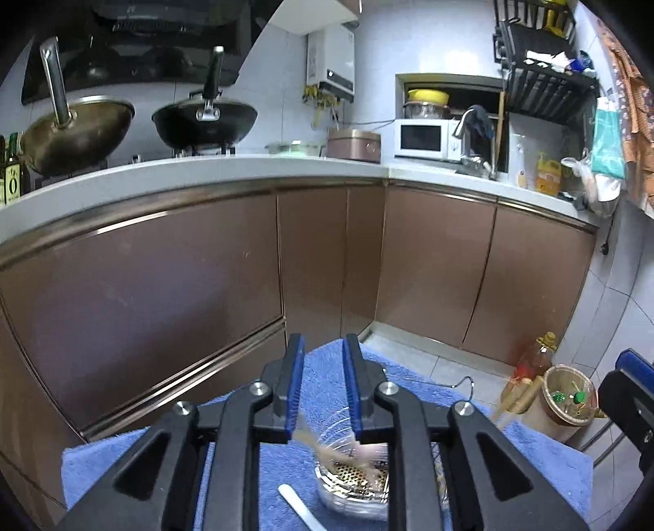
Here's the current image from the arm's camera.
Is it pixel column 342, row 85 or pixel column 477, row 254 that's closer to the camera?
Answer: pixel column 477, row 254
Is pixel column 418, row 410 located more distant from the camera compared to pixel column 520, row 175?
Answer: no
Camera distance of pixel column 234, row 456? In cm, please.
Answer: 5.0 cm
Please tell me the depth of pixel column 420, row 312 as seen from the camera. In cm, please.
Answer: 105.0 cm
